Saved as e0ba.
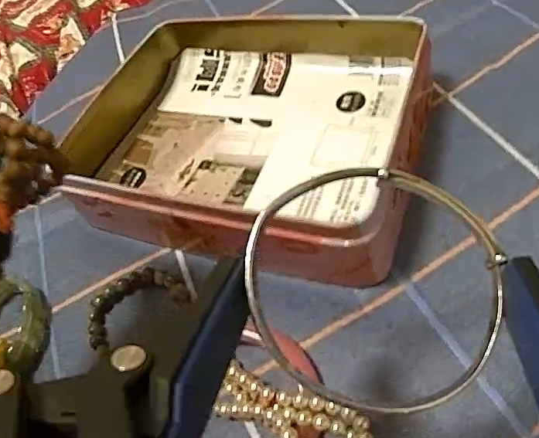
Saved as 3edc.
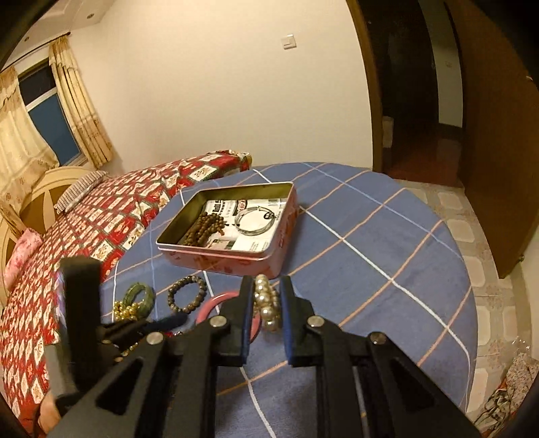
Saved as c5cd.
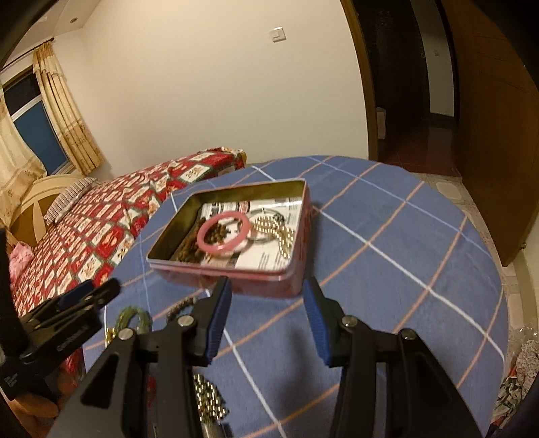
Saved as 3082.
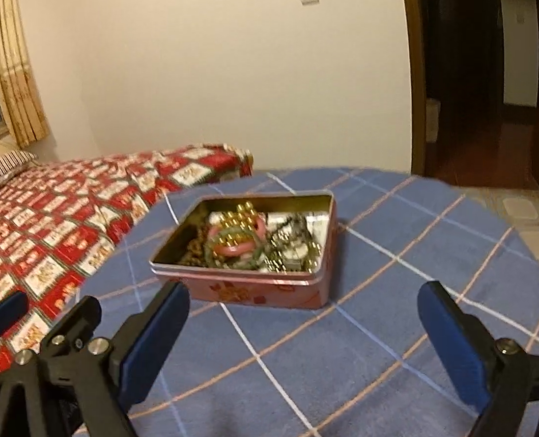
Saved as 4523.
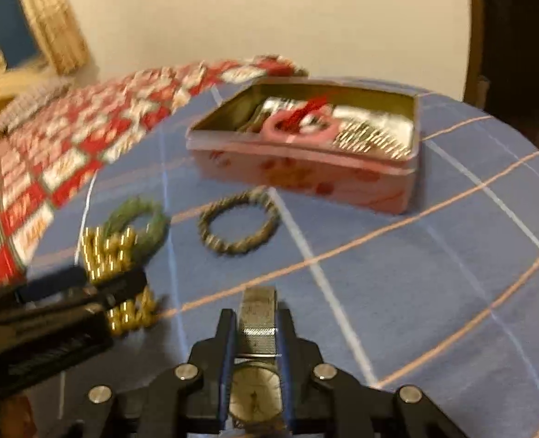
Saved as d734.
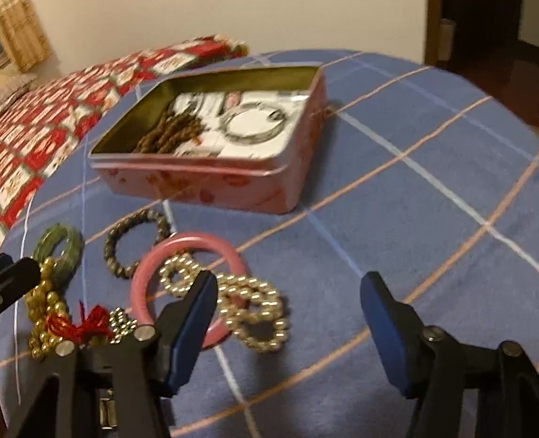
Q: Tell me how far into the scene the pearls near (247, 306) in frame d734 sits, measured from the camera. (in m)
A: 0.155
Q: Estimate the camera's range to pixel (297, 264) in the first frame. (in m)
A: 0.214
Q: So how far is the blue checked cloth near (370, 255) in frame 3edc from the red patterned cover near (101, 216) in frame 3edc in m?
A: 0.966
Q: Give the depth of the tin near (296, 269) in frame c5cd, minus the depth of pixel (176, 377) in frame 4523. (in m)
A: 0.117
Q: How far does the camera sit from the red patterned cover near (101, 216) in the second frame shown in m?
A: 0.695
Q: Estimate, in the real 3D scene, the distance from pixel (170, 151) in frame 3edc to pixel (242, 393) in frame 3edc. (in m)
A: 2.284
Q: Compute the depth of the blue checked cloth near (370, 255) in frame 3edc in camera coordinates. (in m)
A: 0.227
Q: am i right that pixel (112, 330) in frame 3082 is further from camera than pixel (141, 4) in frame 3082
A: No.
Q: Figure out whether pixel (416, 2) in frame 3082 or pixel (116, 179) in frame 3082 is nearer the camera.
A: pixel (116, 179) in frame 3082
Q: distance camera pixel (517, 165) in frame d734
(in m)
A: 0.166
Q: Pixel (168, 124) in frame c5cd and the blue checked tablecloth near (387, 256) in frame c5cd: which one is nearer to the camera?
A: blue checked tablecloth near (387, 256) in frame c5cd
